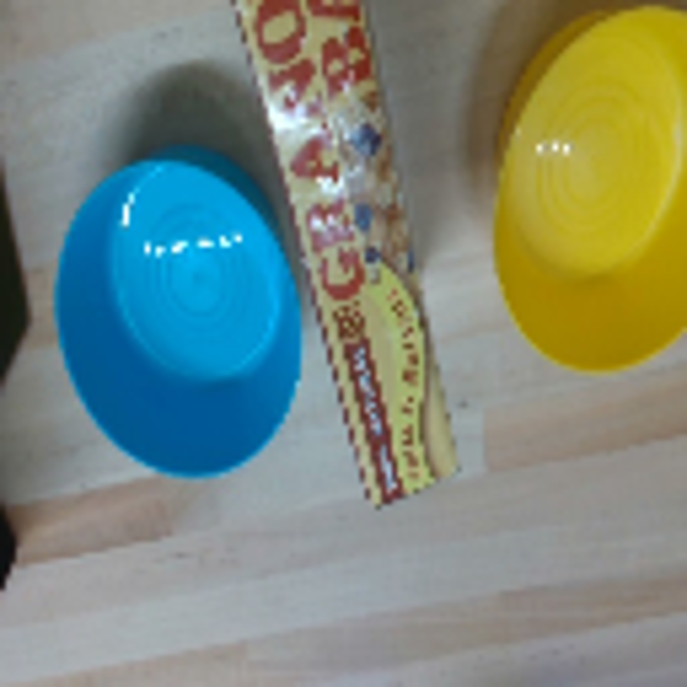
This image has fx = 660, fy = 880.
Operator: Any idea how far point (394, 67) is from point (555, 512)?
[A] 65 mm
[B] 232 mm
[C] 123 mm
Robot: B
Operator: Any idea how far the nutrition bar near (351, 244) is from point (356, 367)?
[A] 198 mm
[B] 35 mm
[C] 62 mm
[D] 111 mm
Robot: B
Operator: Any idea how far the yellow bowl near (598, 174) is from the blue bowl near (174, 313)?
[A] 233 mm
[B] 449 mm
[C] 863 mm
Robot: A
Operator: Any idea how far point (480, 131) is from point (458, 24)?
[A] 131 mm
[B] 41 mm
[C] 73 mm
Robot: B
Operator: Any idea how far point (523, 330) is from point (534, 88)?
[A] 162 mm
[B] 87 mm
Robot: B
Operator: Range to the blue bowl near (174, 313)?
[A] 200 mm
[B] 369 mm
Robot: B
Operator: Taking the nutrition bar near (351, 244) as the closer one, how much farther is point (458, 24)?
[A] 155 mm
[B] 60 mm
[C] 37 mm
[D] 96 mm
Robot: D
